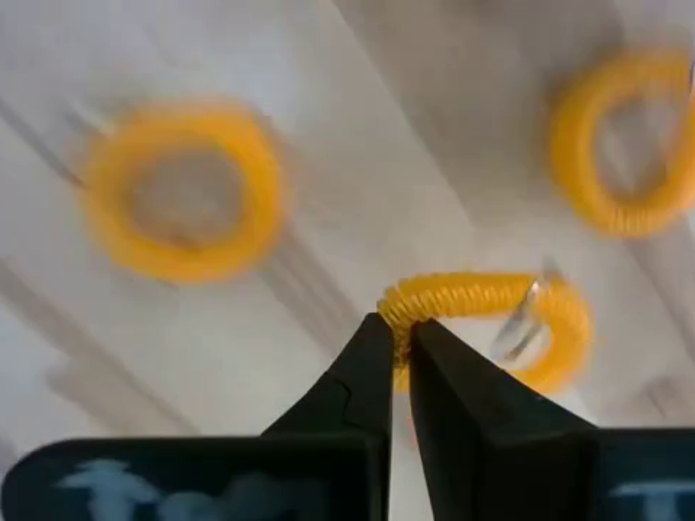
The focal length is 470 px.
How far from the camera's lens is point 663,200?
0.463ft

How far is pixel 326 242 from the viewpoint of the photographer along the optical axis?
5.82 inches

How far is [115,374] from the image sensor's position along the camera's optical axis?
16.4cm

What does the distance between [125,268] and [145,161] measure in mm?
35

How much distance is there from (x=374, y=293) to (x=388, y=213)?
2.7cm

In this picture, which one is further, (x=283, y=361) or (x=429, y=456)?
(x=283, y=361)

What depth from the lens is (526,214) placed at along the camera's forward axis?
146 mm

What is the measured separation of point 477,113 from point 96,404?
0.160m

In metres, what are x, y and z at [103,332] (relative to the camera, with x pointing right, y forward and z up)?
(-0.080, 0.158, -0.024)

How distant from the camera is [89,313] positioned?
15.5cm

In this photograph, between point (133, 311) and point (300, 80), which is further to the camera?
point (133, 311)

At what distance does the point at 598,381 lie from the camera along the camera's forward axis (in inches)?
6.71

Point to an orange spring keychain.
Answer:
(510, 310)

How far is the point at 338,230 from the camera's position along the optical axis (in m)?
0.146

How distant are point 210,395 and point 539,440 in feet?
0.473

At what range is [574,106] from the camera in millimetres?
130

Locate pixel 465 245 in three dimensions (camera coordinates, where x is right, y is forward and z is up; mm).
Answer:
(38, 149, 5)
